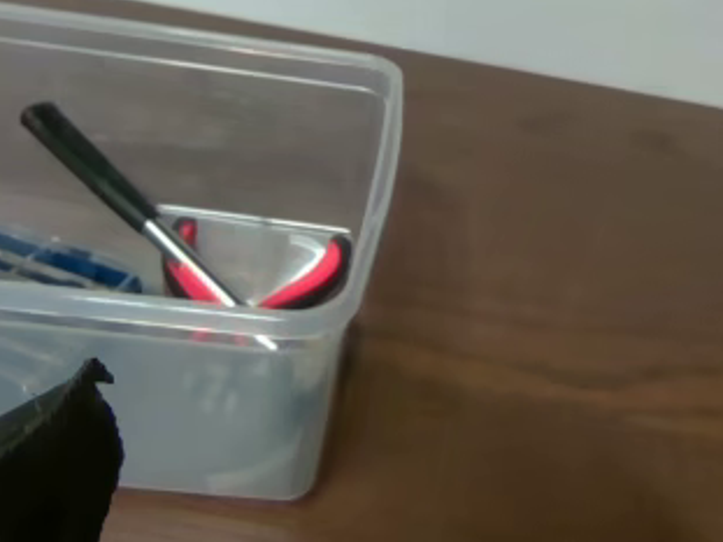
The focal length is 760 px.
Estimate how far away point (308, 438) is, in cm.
26.4
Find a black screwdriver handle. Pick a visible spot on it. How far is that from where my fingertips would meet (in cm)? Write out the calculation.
Where the fingertips would meet: at (468, 443), depth ≈ 9.5 cm
Black screwdriver handle: at (45, 119), depth ≈ 32.8 cm
Forward = object depth - fingertip depth = 32.8 - 9.5 = 23.3 cm
Right of the fingertips ≈ -18.5 cm
Down from the fingertips ≈ -5.5 cm
Total distance = sqrt(forward^2 + right^2 + down^2) = sqrt(23.3^2 + (-18.5)^2 + (-5.5)^2) = 30.3 cm
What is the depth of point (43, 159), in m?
0.365
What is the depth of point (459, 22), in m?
0.570
